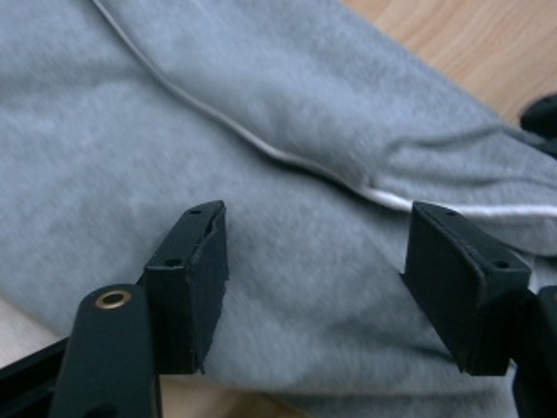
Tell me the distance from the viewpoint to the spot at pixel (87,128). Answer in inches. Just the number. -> 6.2
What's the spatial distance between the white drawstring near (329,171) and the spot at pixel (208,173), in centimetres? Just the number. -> 4.7
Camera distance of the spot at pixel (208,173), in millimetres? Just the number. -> 146
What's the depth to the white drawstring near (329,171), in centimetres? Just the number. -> 14.5
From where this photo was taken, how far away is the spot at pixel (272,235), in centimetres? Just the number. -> 12.7
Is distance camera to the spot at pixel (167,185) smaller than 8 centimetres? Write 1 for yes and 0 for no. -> 0
